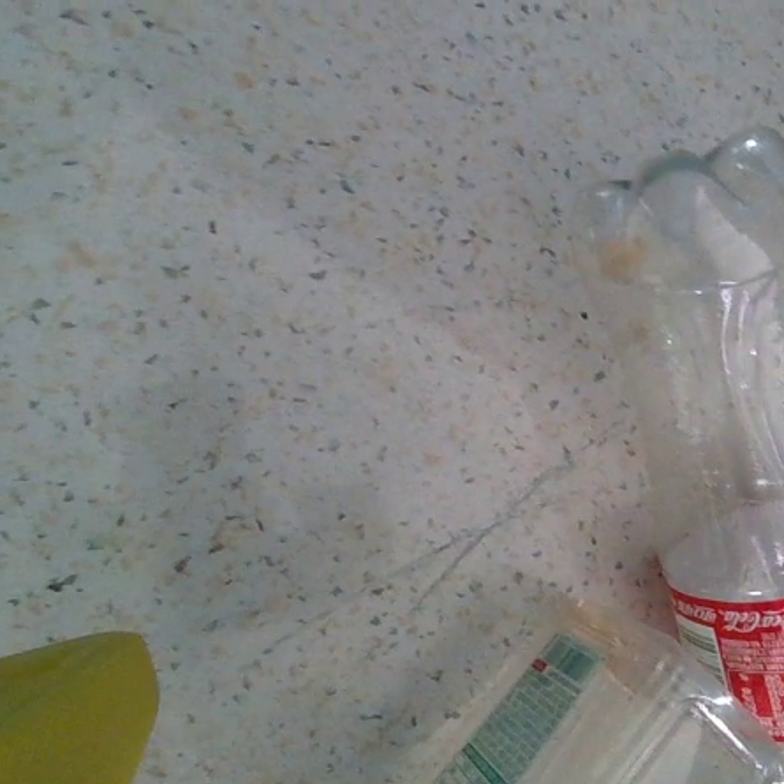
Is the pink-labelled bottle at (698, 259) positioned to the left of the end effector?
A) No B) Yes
A
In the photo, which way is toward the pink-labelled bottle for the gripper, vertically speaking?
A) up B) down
A
